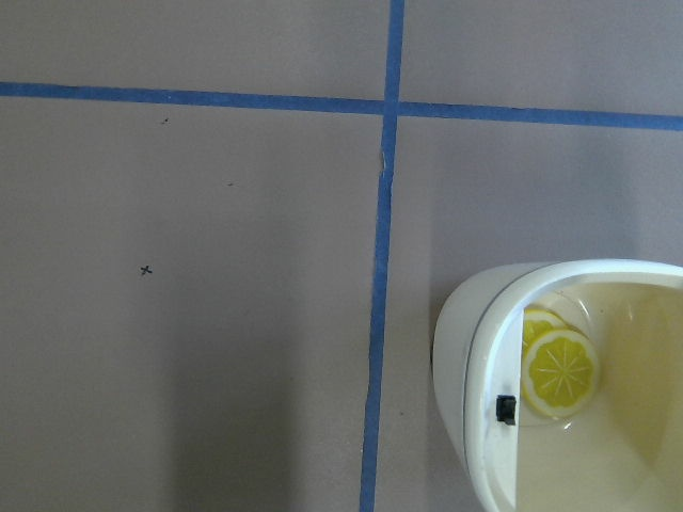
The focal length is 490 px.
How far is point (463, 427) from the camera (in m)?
0.22
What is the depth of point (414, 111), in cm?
35.0
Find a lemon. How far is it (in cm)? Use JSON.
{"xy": [560, 368], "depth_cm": 33.8}
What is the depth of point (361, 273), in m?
0.35
